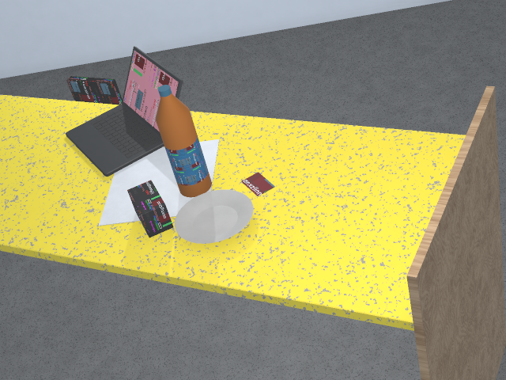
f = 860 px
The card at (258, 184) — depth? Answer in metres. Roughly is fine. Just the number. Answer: 2.2
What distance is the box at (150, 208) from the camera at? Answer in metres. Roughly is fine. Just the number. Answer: 2.1
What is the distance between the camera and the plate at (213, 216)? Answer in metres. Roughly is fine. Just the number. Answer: 2.2
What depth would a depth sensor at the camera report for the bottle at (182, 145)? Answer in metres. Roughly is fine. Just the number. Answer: 2.2
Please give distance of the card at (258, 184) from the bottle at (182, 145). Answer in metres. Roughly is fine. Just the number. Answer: 0.2
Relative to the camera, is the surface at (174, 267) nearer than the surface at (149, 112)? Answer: yep
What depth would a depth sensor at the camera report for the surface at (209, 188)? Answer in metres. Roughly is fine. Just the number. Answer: 2.3
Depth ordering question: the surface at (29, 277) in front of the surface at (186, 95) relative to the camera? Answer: yep
